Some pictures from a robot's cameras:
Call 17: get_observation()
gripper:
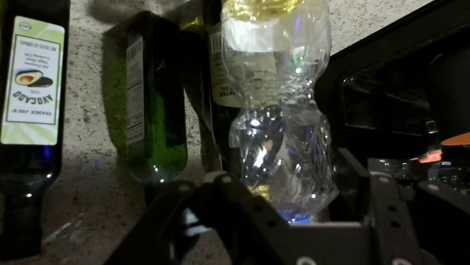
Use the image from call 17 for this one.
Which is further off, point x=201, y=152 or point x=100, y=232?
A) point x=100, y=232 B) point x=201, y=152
B)
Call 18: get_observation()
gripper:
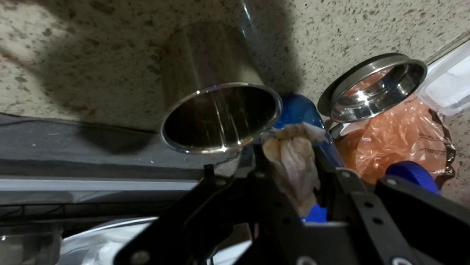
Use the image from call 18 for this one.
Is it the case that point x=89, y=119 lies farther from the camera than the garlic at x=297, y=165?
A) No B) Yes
B)
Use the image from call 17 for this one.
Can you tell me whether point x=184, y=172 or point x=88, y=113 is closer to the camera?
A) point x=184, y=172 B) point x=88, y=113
B)
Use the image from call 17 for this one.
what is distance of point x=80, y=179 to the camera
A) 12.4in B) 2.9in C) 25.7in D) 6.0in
A)
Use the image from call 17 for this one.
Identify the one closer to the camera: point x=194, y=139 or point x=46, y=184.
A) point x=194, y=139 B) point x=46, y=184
B)
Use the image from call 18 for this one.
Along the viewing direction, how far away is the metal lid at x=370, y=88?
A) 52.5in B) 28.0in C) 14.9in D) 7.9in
C)
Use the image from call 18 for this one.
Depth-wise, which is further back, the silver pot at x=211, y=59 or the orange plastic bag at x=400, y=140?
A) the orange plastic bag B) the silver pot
A)
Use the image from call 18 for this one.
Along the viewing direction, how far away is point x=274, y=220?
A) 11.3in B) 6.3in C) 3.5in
C)
